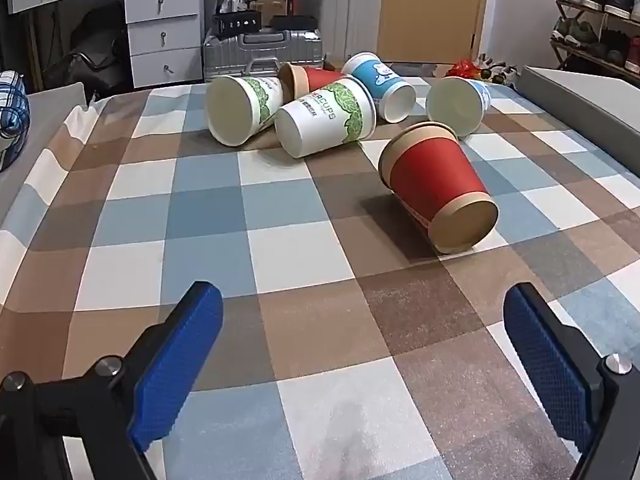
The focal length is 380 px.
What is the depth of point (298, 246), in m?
0.262
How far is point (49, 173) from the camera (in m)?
0.277
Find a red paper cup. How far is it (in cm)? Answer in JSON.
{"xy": [434, 186], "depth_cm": 25.6}
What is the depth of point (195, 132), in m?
0.394
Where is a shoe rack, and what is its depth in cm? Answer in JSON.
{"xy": [632, 28], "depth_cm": 119.5}
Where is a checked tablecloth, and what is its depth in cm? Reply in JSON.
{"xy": [301, 319], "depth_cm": 20.9}
